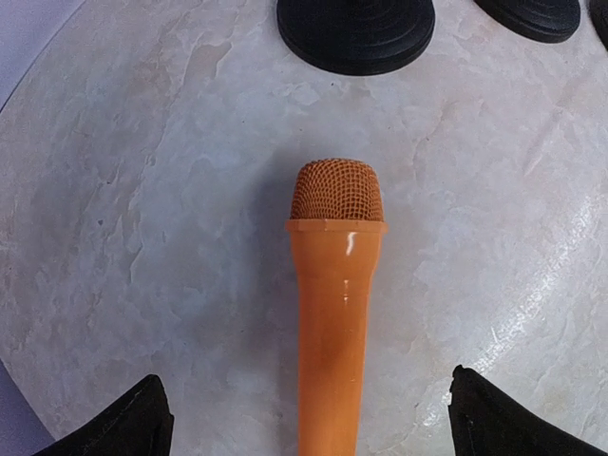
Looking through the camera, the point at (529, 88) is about 183 millimeters away.
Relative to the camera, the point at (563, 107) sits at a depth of 179 millimeters.
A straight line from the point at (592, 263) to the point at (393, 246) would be 146 millimeters long.
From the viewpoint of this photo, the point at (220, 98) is 205 millimeters away.
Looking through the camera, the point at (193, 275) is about 196 millimeters away.
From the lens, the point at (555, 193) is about 176 millimeters away.
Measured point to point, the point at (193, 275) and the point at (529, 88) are 258 millimeters apart.
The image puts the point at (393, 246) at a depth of 185 millimeters.
